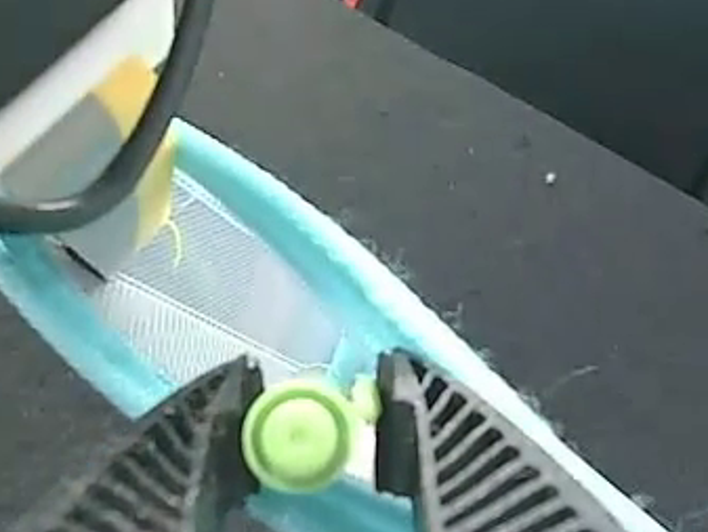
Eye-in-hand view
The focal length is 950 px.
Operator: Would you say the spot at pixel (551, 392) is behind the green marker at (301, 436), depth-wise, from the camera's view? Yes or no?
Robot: Yes
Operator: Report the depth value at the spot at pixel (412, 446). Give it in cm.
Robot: Approx. 11.9 cm
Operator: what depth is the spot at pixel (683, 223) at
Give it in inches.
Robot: Approx. 16.9 in
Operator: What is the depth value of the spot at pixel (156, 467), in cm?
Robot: Approx. 10.6 cm
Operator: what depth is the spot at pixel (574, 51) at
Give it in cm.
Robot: Approx. 71.3 cm
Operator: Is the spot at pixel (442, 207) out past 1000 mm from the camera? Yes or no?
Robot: No
